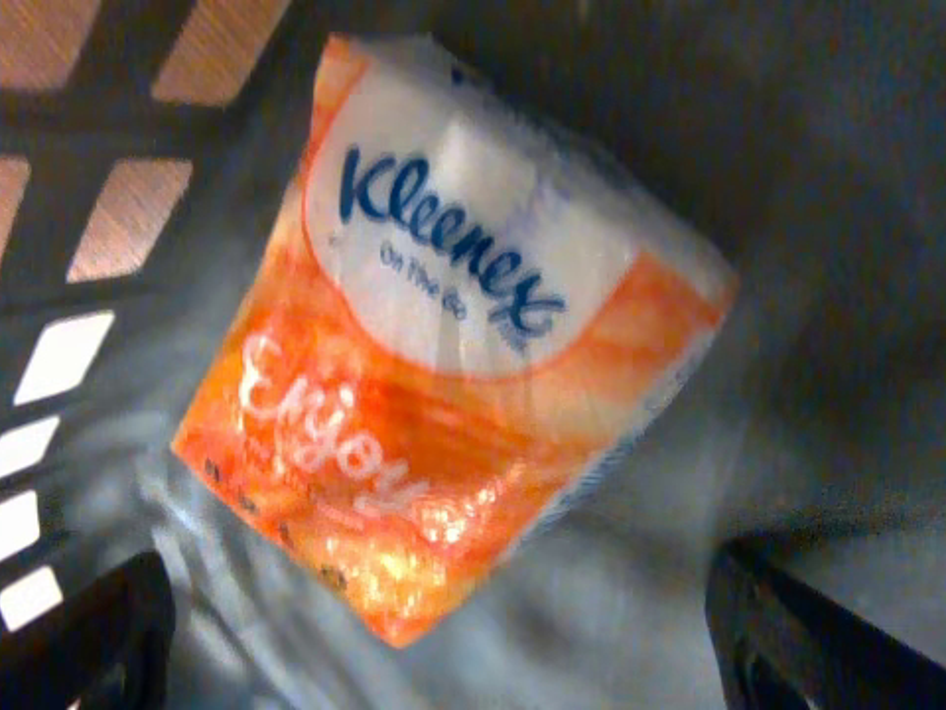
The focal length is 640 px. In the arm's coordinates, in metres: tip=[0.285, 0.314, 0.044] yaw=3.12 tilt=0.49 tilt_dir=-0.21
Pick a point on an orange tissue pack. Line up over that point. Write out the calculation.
Orange tissue pack: pixel (485, 306)
Spot straight below the gripper: (439, 583)
Offset right in the image ≈ 0.009 m
Offset up in the image ≈ 0.046 m
Image right, in the arm's axes = (cos(yaw), sin(yaw)) = (cos(3.12), sin(3.12)) = (-1.000, 0.022)
Image up, in the arm's axes = (-sin(yaw), cos(yaw)) = (-0.022, -1.000)
Move = offset right × image right + offset up × image up = 0.009 × (-1.000, 0.022) + 0.046 × (-0.022, -1.000) = (-0.010, -0.046) m
New position = tip + move = (0.285, 0.314) + (-0.010, -0.046) = (0.275, 0.268) m
Length of the move = √((-0.010)² + (-0.046)²) = 0.047 m
Already lined up (within 0.02 m)? 0.047 ≥ 0.02, so no
